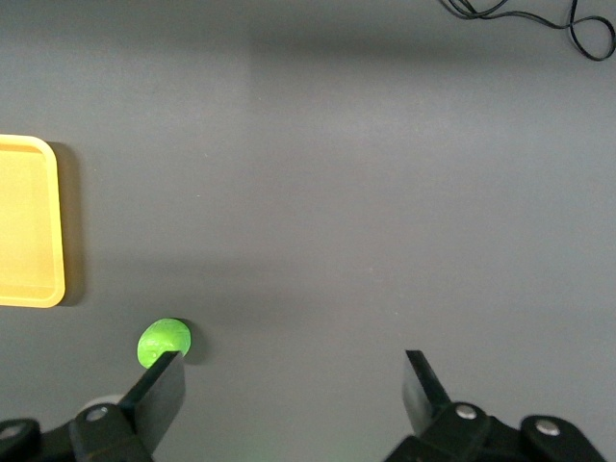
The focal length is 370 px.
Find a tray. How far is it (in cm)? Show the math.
Pixel: (57, 221)
Opposite edges: (32, 137), (32, 307)
Apparent size = 307 - 137 = 170 px
Actual size ~ 26.4 cm
Depth = focal length * actual size / apparent size = 370 * 26.4 / 170 = 57.5 cm
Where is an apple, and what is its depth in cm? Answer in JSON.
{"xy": [165, 341], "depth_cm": 55.8}
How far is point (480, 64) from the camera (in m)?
0.534
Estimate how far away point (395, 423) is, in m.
0.647
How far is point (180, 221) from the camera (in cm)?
58.5
